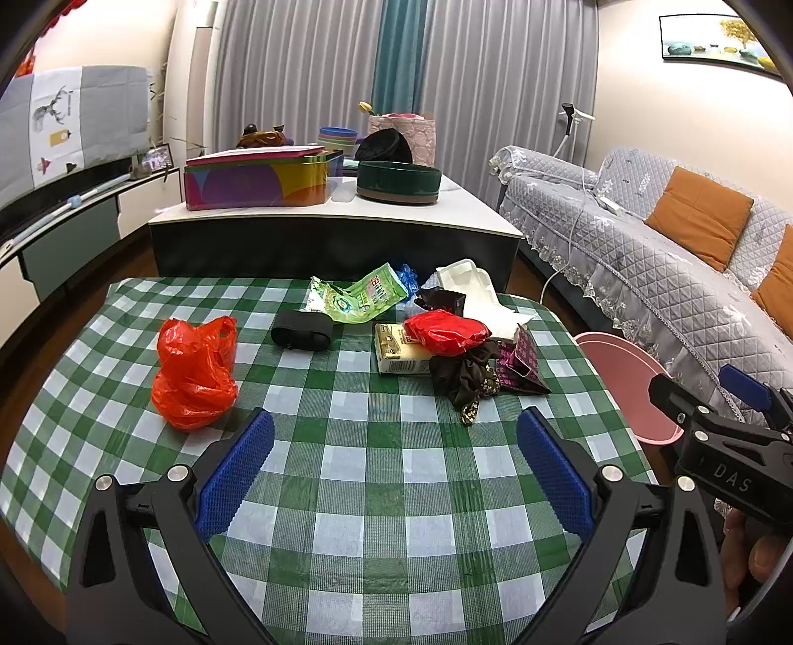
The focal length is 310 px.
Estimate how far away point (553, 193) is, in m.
1.127
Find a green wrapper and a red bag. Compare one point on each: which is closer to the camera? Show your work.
Green wrapper: at (359, 303), depth ≈ 37.0 cm
Red bag: at (194, 388), depth ≈ 18.0 cm
Compare the depths: 18.0 < 37.0
Answer: red bag
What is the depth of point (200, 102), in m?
1.217
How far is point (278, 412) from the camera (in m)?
0.239
